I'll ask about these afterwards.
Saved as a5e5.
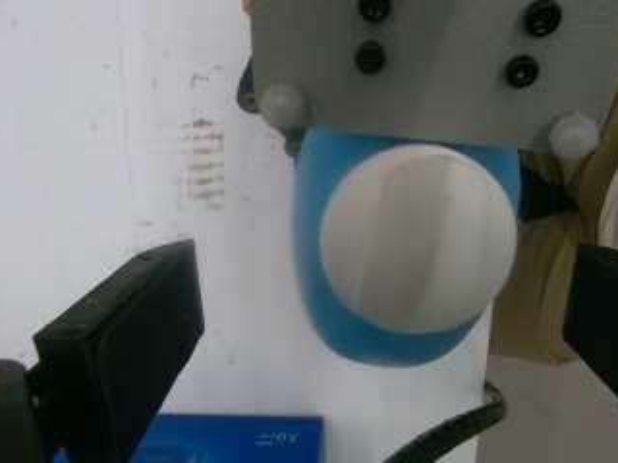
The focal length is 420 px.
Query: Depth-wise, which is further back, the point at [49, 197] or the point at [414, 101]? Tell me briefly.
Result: The point at [49, 197].
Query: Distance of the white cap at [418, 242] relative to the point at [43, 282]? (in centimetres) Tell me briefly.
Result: Looks like 39.4 centimetres.
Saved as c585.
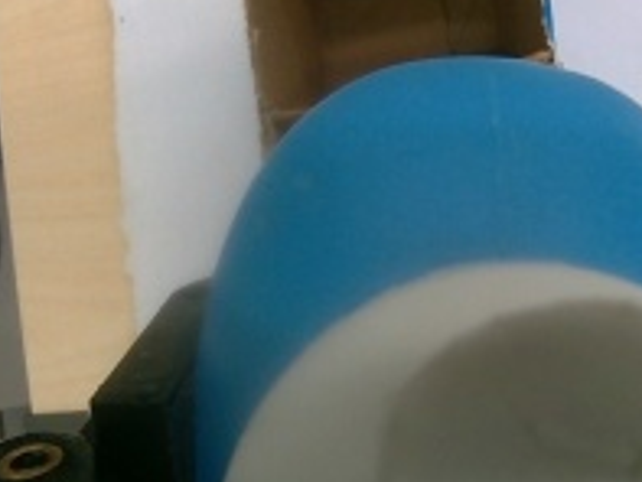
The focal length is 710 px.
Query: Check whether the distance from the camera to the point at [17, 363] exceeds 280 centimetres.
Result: No
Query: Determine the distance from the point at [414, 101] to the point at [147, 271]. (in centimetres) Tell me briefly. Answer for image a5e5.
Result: Best guess: 6.0 centimetres.
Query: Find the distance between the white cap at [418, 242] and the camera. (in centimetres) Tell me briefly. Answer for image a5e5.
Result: Maybe 7.5 centimetres.
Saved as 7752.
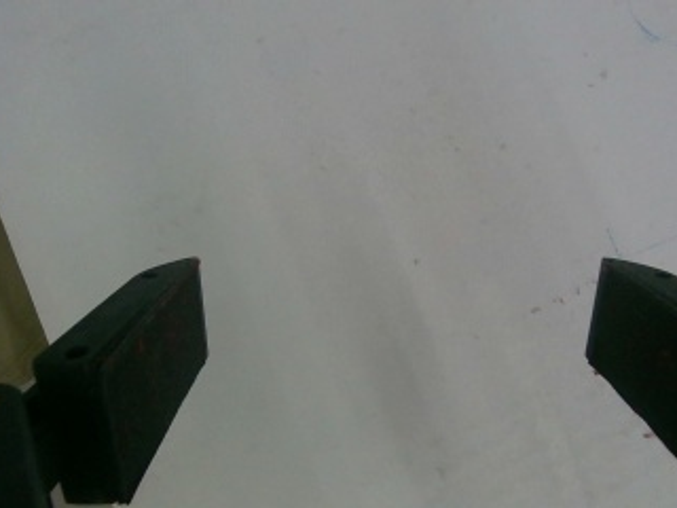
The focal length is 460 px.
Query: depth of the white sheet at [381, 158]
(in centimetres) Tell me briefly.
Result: It's about 20.6 centimetres away.
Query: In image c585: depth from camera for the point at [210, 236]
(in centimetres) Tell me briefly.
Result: It's 42.1 centimetres away.
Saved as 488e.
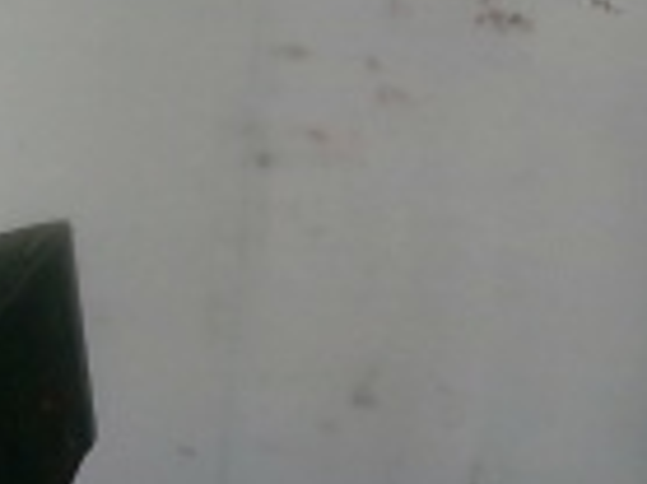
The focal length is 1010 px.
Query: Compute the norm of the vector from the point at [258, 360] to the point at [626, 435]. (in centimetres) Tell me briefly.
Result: Somewhere around 11.1 centimetres.
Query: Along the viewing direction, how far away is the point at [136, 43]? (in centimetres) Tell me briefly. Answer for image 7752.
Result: It's roughly 21.2 centimetres from the lens.
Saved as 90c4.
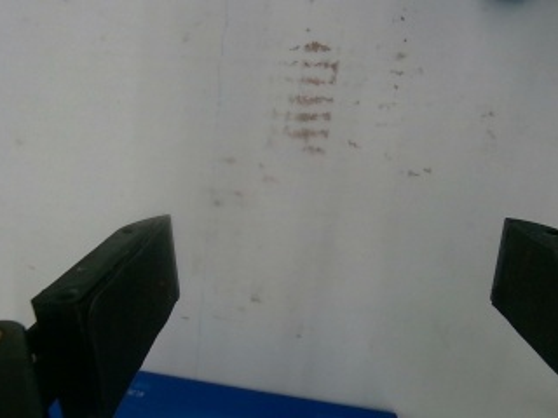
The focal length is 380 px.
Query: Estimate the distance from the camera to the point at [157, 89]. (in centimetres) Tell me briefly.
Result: Maybe 26.7 centimetres.
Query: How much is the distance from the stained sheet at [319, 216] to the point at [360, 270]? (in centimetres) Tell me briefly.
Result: Straight line: 4.8 centimetres.
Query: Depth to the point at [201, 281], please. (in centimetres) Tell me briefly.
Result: I'd estimate 28.7 centimetres.
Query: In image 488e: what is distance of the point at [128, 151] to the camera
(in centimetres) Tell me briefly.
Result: I'd say 29.9 centimetres.
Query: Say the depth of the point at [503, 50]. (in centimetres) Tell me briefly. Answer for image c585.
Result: Looks like 35.5 centimetres.
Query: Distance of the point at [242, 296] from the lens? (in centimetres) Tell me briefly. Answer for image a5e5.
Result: 36.1 centimetres.
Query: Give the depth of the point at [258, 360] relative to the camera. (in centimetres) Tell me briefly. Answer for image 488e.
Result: The point at [258, 360] sits about 30.6 centimetres away.
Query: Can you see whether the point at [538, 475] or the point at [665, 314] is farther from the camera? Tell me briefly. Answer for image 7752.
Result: My answer is the point at [538, 475].
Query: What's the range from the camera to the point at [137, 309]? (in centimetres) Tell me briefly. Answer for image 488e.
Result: Approximately 31.0 centimetres.
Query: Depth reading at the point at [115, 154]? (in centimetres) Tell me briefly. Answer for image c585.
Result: That's 44.7 centimetres.
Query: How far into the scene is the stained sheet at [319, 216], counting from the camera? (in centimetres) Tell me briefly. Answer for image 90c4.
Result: Its depth is about 26.5 centimetres.
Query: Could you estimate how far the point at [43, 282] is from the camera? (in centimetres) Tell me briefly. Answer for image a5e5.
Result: Close to 37.8 centimetres.
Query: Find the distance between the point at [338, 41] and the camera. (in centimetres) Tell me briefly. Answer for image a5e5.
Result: 7.2 centimetres or so.
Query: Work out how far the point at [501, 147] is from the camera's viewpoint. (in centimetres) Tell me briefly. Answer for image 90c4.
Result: Roughly 23.9 centimetres.
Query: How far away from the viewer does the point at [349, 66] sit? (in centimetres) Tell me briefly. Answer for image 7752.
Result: Estimated at 20.8 centimetres.
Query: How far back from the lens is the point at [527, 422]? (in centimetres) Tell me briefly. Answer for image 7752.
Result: Its depth is about 20.1 centimetres.
